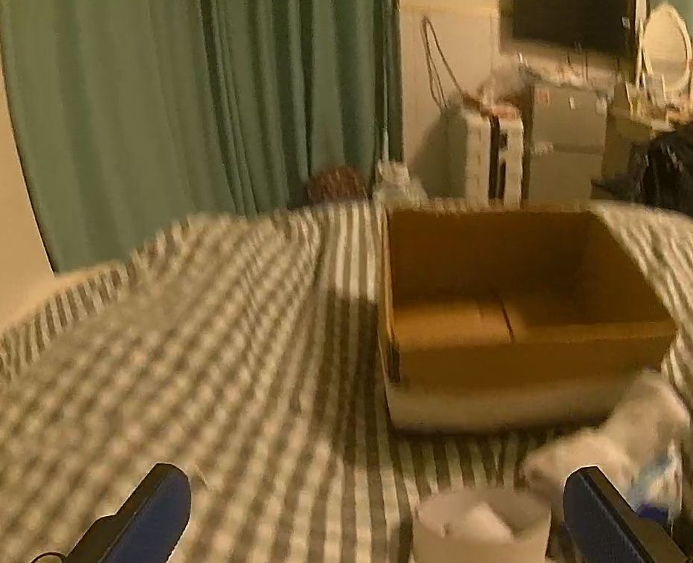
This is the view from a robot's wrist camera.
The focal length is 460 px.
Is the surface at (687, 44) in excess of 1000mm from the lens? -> Yes.
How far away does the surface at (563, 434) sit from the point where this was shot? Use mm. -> From the lens, the surface at (563, 434) is about 332mm away.
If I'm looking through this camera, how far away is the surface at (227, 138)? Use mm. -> The surface at (227, 138) lies at roughly 2205mm from the camera.
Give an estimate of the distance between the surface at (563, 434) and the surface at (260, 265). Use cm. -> As the crow flies, the surface at (563, 434) to the surface at (260, 265) is 32.1cm.
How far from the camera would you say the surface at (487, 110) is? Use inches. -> Measured from the camera, the surface at (487, 110) is 73.7in away.
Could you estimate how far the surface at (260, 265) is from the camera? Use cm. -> The estimated depth of the surface at (260, 265) from the camera is 44.8cm.
